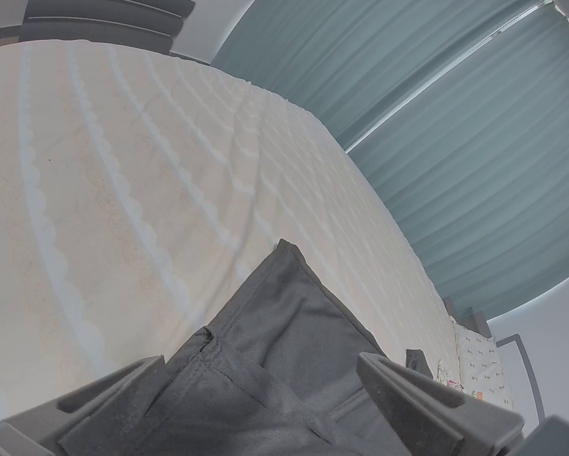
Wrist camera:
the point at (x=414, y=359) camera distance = 39 centimetres
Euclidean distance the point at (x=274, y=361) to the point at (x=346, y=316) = 15 centimetres
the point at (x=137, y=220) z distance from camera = 16 centimetres
